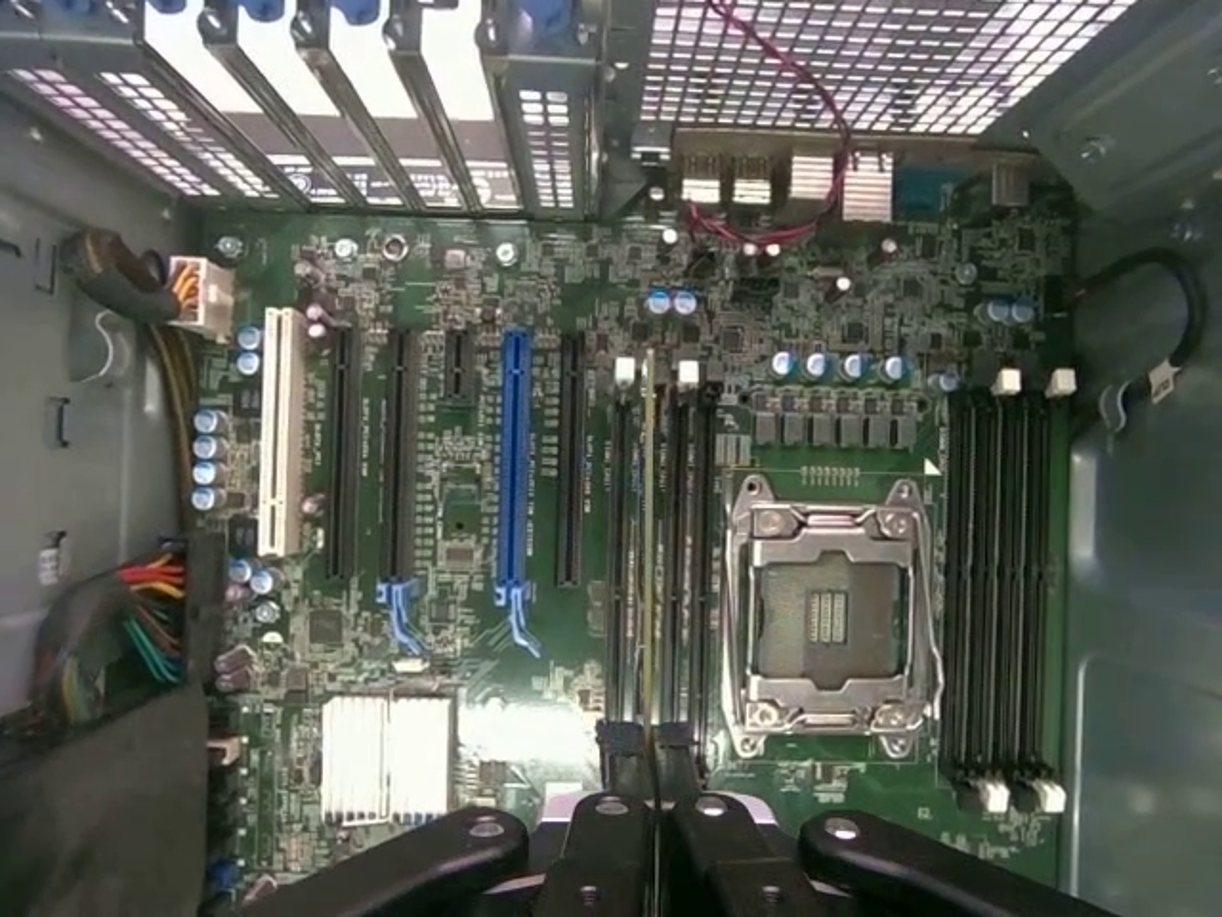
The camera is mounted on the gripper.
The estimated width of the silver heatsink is 0.046 metres.
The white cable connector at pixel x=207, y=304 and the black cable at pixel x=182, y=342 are 0.020 metres apart.
